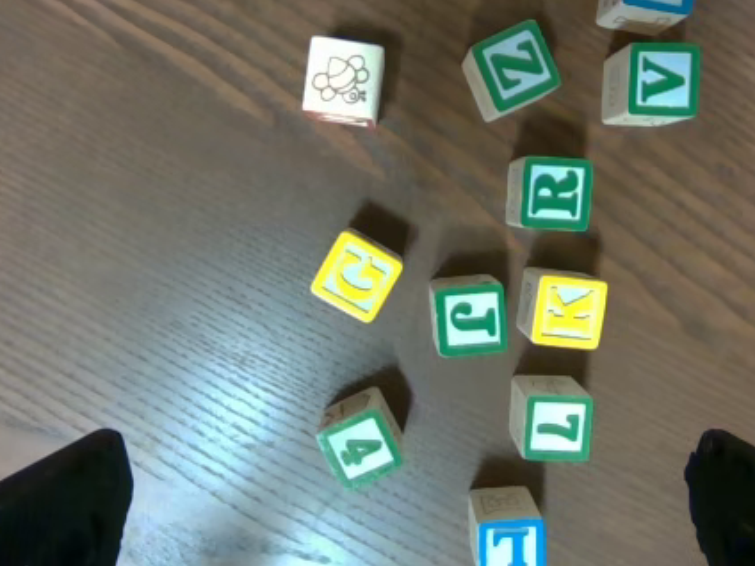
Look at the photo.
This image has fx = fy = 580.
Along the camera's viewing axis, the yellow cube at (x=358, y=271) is 0.246 meters out.
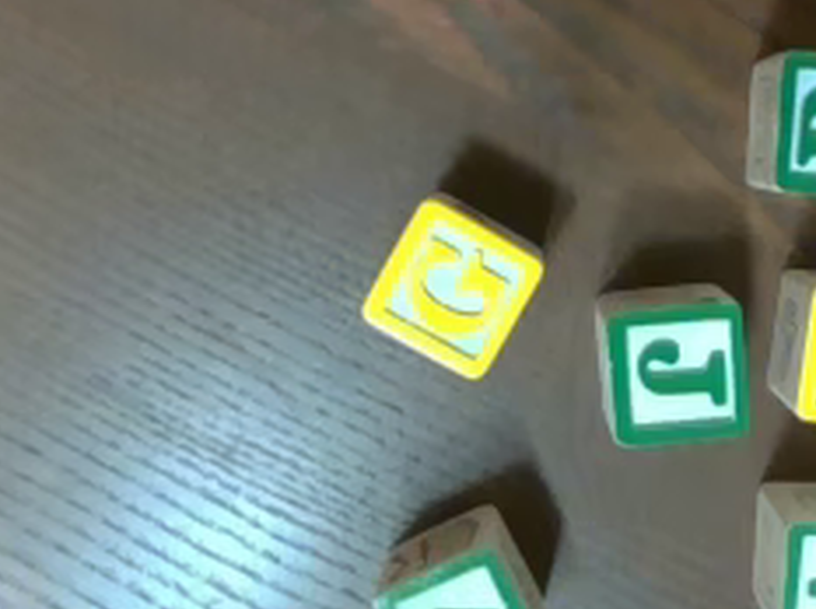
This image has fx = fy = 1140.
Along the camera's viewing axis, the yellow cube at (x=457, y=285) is 0.246 meters out.
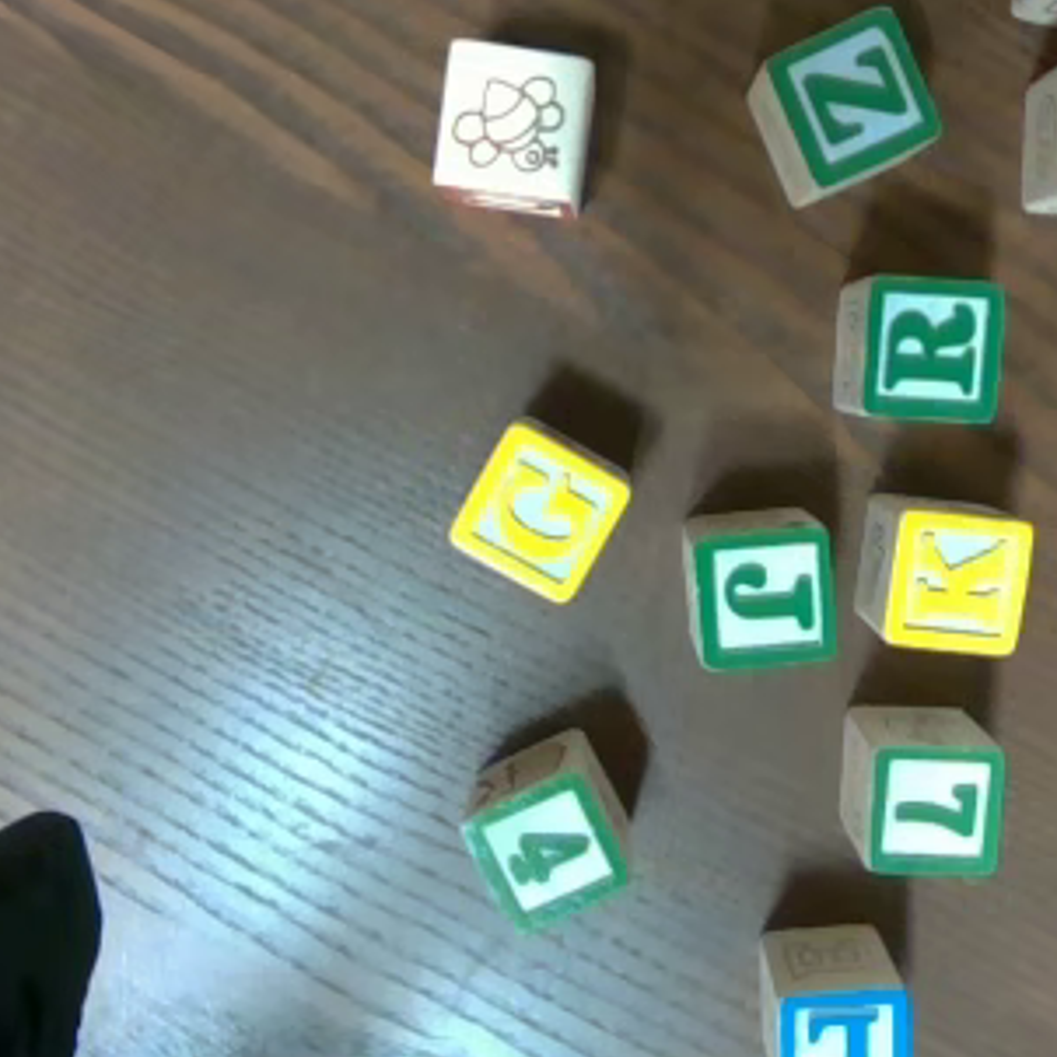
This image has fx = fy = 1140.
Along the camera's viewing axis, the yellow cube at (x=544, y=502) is 0.246 meters out.
